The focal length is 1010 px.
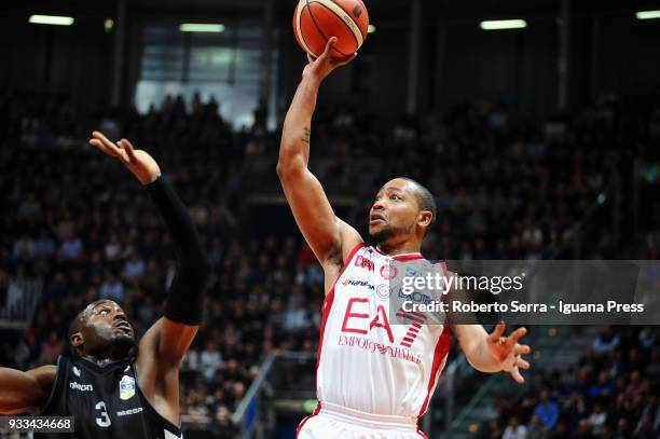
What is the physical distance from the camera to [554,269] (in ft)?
46.3

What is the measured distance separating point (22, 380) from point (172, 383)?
723mm

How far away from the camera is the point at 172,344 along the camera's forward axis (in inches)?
197

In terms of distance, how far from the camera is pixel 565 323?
15555 mm

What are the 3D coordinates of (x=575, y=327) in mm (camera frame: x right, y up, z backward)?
(4026, -1770, -16578)

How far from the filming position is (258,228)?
25922 millimetres

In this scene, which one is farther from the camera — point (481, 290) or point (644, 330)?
point (644, 330)

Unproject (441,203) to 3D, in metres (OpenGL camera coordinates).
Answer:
(2.42, 0.35, -21.92)

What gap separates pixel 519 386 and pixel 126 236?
34.0 ft

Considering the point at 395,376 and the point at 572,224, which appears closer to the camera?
the point at 395,376

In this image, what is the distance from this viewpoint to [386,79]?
3238 cm

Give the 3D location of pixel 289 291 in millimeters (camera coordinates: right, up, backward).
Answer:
(-798, -1426, -19938)

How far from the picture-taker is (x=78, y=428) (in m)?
4.72

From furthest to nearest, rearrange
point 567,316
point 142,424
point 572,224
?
point 572,224, point 567,316, point 142,424

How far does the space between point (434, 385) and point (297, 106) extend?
1677mm

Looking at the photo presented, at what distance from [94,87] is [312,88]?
29.1 meters

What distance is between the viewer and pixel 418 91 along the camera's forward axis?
3139 cm

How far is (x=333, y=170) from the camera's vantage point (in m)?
24.2

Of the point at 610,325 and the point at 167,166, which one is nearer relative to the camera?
the point at 610,325

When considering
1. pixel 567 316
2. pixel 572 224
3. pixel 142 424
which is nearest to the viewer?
pixel 142 424

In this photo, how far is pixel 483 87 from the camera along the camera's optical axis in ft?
104

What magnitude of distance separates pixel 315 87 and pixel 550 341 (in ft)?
37.1

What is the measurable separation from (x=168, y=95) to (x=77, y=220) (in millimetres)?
7857
